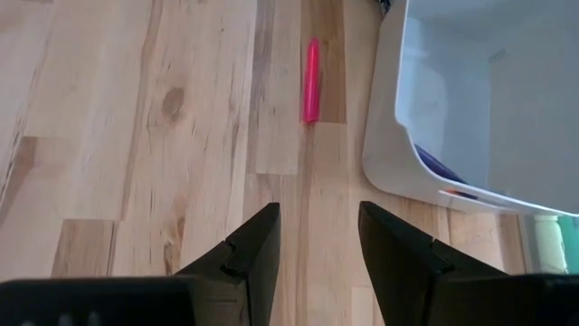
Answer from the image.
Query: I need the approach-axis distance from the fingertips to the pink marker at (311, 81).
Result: 18.1 cm.
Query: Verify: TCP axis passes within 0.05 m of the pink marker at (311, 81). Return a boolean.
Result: true
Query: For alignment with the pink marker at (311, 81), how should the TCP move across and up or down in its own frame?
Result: Right 0.4 cm; up 3.2 cm.
